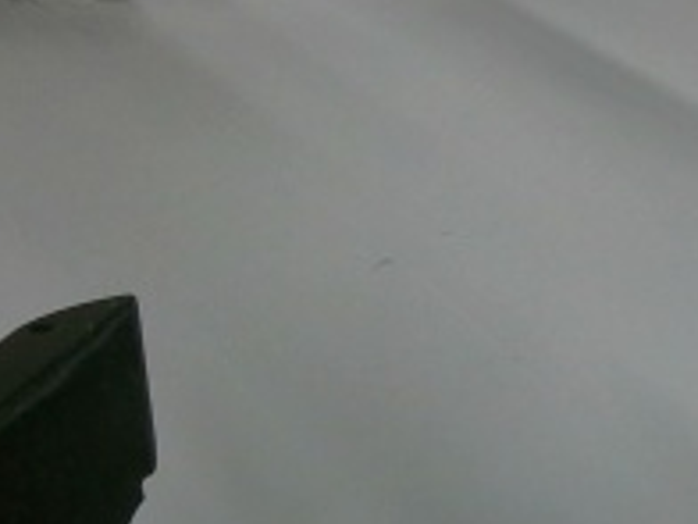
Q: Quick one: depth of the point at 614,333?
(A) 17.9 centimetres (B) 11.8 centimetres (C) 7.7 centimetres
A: A
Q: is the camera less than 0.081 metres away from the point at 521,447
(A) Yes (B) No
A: B
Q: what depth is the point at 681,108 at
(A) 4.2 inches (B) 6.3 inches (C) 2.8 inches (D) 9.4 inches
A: D
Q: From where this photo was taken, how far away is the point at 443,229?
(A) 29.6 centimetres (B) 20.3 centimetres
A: B
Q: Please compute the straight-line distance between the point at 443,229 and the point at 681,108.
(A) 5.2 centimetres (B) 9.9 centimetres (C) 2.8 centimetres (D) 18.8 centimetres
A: B
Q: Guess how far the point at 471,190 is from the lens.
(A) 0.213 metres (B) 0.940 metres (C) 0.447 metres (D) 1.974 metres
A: A
